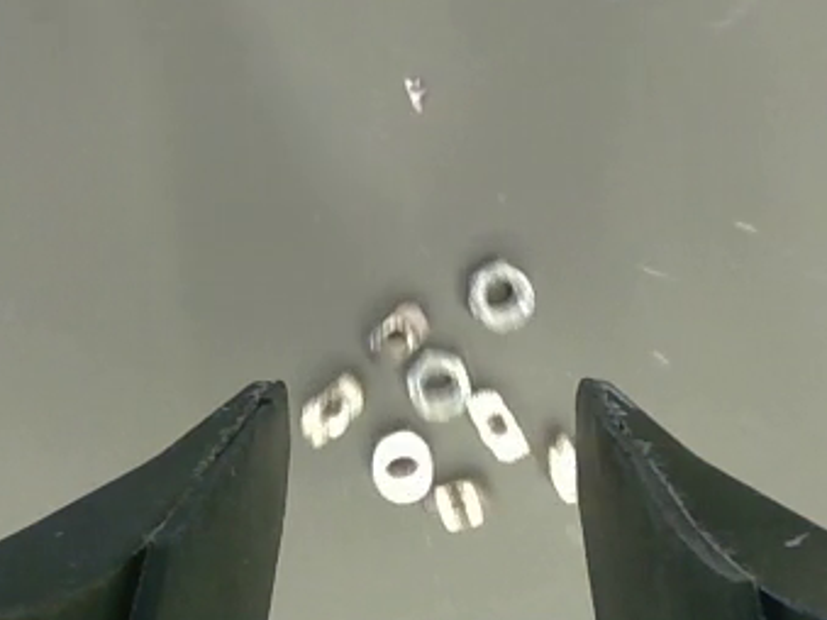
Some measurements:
Measured along the approach axis, the fingertips are short of the round nut at (x=498, y=286) by 5.3 cm.
In this image, the hex nut at (x=337, y=403) sits on the gripper's left.
Moving straight along its axis, the tool tip reaches the level of the hex nut at (x=337, y=403) after 3.4 cm.
To grasp the round nut at (x=498, y=286), the jaws have to slide right.
